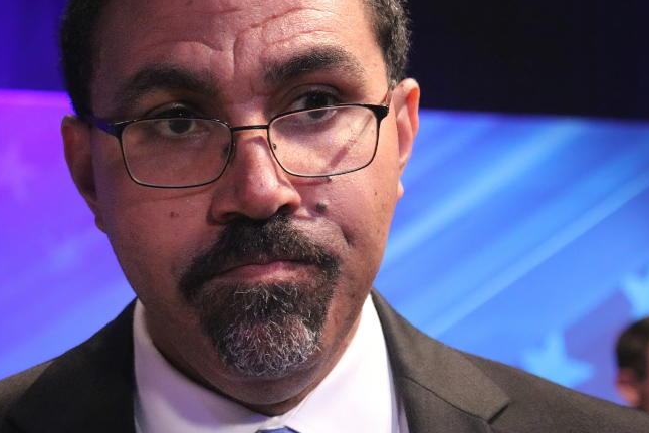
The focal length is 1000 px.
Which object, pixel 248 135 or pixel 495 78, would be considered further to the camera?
pixel 495 78

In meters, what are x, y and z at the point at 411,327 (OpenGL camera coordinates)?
(0.15, -0.19, -1.71)

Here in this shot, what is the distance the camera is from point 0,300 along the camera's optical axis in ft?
8.56

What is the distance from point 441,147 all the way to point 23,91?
1.28 m

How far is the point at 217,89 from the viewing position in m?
1.37

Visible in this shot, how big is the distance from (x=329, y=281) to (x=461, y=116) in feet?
6.25

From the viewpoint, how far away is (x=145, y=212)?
4.59 feet

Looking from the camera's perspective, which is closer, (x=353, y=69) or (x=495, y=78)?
(x=353, y=69)

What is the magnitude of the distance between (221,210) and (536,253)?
2055 mm

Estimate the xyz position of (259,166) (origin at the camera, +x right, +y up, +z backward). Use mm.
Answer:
(-86, 67, -1335)

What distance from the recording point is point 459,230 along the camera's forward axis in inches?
124

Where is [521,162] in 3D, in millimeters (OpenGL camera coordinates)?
(632, 174, -3259)

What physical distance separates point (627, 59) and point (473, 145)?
0.66 meters

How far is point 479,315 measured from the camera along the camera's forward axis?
3.12 m

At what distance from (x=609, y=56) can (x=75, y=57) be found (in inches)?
89.0

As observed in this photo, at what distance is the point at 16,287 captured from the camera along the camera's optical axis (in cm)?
263

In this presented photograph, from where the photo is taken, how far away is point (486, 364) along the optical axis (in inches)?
68.1

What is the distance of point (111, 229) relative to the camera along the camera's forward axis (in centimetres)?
147

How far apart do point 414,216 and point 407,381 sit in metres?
1.55

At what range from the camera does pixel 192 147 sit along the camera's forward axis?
1393 mm
